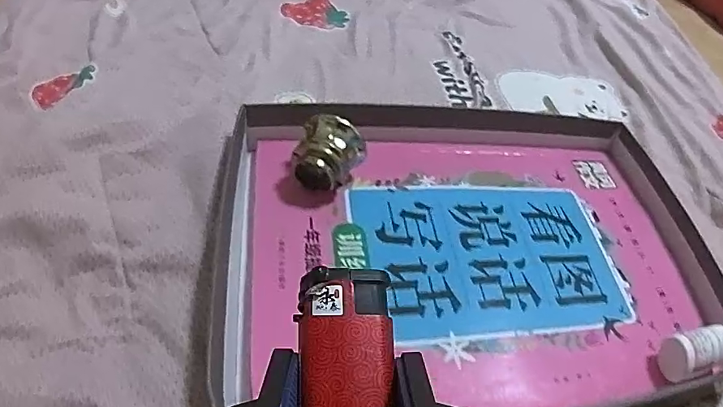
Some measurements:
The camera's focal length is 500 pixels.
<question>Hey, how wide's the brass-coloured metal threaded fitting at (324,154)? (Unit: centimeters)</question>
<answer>approx. 3.8 cm</answer>
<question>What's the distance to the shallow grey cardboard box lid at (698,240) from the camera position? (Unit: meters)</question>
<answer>approx. 0.284 m</answer>
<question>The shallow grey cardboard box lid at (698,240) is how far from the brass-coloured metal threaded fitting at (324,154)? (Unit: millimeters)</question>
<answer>approx. 257 mm</answer>
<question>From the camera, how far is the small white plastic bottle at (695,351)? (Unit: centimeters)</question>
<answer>approx. 22.4 cm</answer>
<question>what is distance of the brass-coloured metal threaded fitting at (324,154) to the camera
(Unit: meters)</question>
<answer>approx. 0.291 m</answer>
